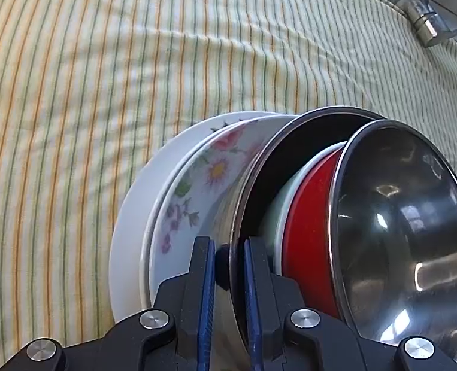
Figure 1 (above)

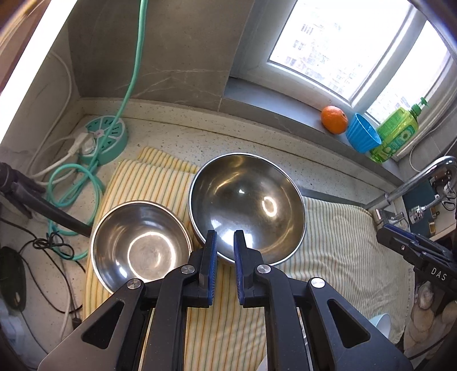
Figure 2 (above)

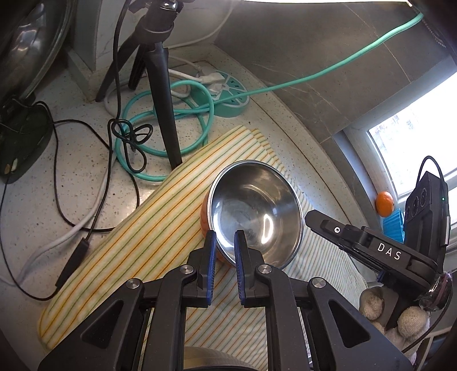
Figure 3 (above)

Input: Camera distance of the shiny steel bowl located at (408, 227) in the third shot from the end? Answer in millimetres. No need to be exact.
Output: 171 millimetres.
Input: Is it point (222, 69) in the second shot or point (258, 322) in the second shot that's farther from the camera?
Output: Point (222, 69) in the second shot.
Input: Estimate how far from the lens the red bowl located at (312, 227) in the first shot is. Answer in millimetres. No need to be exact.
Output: 111 millimetres.
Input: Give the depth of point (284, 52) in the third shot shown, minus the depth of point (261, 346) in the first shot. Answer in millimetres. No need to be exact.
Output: 190 millimetres.
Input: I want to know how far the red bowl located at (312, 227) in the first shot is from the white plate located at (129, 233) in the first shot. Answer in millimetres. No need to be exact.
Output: 97 millimetres.
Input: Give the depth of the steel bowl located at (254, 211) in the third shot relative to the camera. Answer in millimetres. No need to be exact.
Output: 179 millimetres.
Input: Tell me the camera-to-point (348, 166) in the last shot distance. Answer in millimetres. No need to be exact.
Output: 344 millimetres.
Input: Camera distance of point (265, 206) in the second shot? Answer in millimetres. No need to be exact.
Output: 233 millimetres.
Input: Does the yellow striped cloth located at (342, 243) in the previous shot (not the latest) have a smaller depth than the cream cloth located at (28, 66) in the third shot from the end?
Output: No.
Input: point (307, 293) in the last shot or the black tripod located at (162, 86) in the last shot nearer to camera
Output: Point (307, 293) in the last shot.
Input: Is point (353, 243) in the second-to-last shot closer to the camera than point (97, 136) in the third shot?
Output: No.
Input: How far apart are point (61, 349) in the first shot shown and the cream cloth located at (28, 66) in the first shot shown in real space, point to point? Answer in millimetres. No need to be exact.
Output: 194 millimetres.
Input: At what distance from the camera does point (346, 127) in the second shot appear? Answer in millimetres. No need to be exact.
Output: 334 millimetres.
